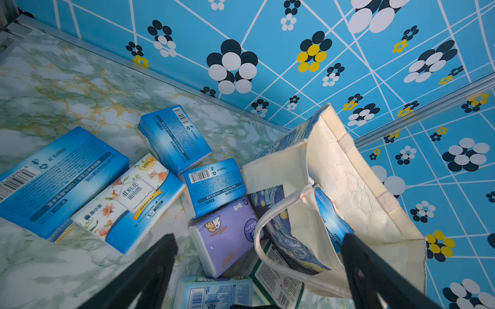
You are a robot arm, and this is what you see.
If you want to line up with the blue pack seen at (174, 140), is it a left or a right move?
[A] right
[B] left
Answer: B
From the wrist camera, does the lilac pack seen at (222, 234) show up left or right of the gripper?
[A] right
[B] left
Answer: B
Need to know: does aligning with the canvas bag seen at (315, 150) require a leftward move of the jaws?
[A] Yes
[B] No
Answer: B
tcp to the lilac pack seen at (222, 234) along the approach axis, how far
[A] 18 cm
[B] 9 cm
[C] 34 cm
[D] 5 cm
Answer: A
